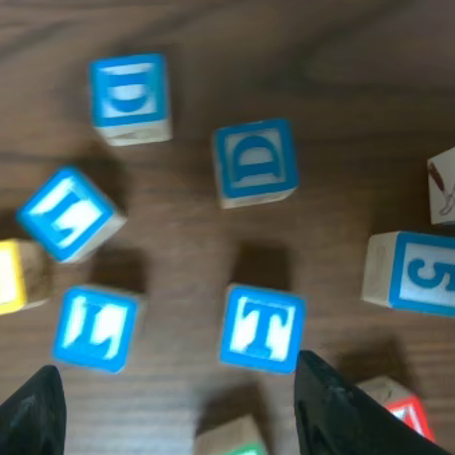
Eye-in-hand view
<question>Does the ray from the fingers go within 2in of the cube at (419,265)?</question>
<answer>Nope.</answer>
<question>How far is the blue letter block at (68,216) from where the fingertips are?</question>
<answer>4.2in.</answer>
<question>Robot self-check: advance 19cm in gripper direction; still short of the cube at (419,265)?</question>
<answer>Nope.</answer>
